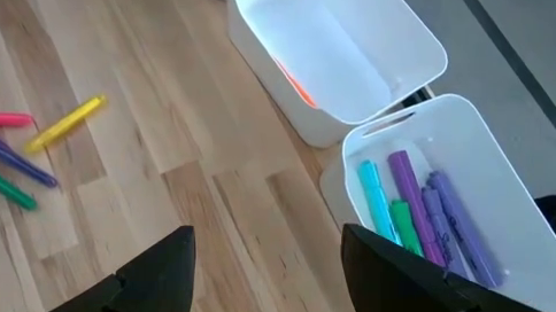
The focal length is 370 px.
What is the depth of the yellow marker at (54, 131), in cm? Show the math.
True size: about 8.8 cm
Endpoints: (25, 152), (105, 97)
Size in the image = sqrt((105 - 25)^2 + (152 - 97)^2) = 97 px
Depth = focal length * true size / size in the image = 370 * 8.8 / 97 = 33.6 cm
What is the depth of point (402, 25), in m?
0.359
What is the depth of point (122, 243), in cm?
32.9
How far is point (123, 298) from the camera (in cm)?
6.5
